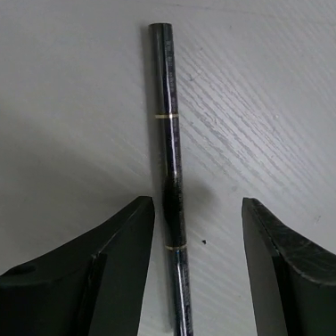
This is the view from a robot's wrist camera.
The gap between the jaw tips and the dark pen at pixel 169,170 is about 1.9 cm.
